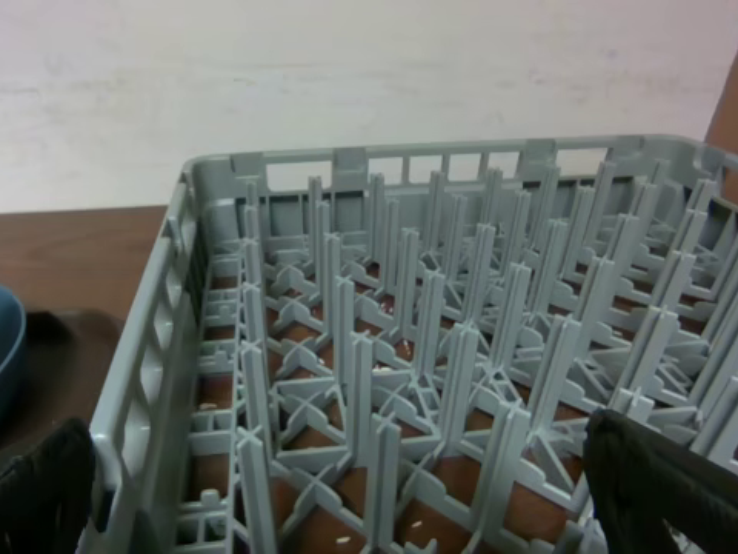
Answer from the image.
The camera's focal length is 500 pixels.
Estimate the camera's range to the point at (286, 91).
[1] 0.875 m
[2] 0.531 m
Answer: 2
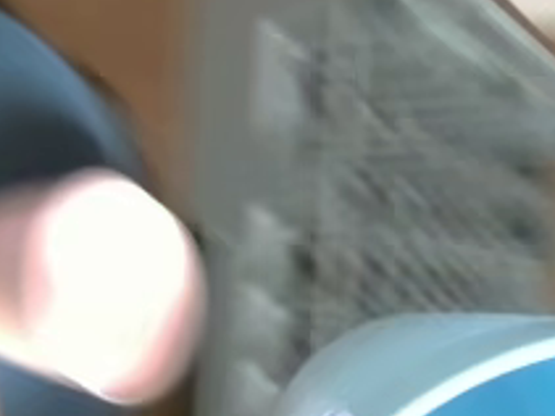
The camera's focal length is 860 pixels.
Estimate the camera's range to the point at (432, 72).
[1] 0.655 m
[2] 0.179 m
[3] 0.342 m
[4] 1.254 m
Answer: 1
